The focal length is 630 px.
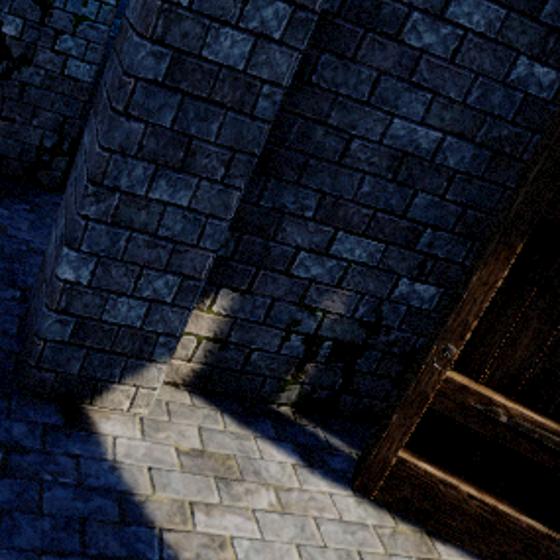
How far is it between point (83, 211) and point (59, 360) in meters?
0.90

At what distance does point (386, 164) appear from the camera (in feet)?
12.4

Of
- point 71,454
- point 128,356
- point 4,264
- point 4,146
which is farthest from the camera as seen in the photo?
point 4,146

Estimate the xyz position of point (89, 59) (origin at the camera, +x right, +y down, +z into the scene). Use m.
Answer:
(-1.76, -2.04, 5.39)

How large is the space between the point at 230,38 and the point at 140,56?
1.42ft

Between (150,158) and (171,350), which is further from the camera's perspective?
(171,350)

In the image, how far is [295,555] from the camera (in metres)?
3.44

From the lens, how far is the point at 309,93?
339 centimetres

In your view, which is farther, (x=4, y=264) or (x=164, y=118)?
(x=4, y=264)

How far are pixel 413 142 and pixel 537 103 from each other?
0.79 metres

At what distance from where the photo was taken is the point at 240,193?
3.25 meters

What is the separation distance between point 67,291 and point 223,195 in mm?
958

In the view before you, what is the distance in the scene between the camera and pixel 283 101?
11.1 ft

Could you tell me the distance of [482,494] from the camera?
12.9 feet

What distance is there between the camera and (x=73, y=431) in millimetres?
3409

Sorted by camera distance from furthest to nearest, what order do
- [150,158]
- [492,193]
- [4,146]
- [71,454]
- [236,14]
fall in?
[4,146]
[492,193]
[71,454]
[150,158]
[236,14]

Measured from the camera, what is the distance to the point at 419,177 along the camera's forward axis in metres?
3.90

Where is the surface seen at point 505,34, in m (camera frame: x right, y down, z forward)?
(1.25, -1.40, 3.59)

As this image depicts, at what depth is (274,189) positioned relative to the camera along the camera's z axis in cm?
363

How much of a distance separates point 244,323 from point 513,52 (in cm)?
224

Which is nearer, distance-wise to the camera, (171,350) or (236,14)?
(236,14)

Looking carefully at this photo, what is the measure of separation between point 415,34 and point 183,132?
56.2 inches

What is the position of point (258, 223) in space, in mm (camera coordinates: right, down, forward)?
(-140, -352, 3709)
